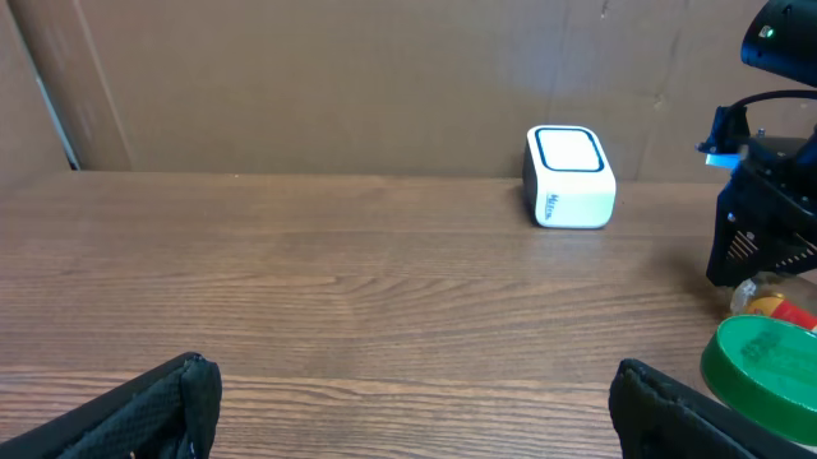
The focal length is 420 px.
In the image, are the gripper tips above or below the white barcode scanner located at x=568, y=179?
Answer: below
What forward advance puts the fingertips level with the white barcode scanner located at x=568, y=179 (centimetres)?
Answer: 38 centimetres
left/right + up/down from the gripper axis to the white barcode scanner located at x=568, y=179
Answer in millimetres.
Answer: 181 millimetres right and 83 millimetres down
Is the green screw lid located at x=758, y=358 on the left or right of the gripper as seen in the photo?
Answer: right
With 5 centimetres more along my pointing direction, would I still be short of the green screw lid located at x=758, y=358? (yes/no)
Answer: yes
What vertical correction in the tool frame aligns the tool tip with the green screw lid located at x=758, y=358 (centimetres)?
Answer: 8 centimetres down
